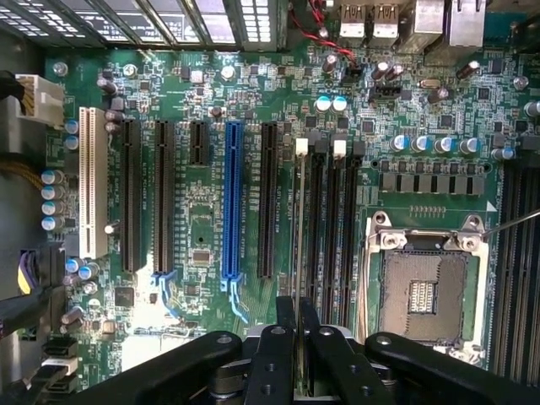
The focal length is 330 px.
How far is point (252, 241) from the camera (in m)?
0.202
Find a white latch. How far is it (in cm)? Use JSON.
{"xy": [301, 148], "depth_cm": 17.9}
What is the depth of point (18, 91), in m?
0.157
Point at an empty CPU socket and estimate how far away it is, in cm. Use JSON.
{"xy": [422, 295], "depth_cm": 20.0}
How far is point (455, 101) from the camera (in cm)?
19.3
